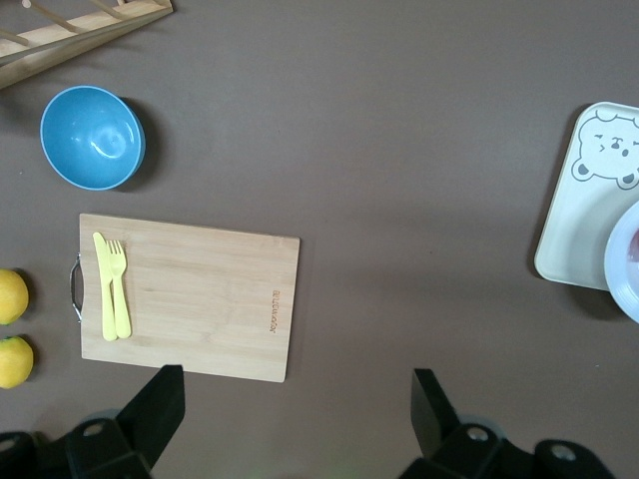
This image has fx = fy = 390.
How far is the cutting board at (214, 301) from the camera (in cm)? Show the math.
Physical span ≈ 32.2 cm
Endpoints: (84, 286), (291, 310)
Span in pixels = √((291 − 84)² + (310 − 286)²) = 208 px
Depth = focal length × physical span / span in pixels = 390 × 32.2 / 208 = 60.4 cm
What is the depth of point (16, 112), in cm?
55.3
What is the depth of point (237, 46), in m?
0.534
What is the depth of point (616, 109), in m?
0.546
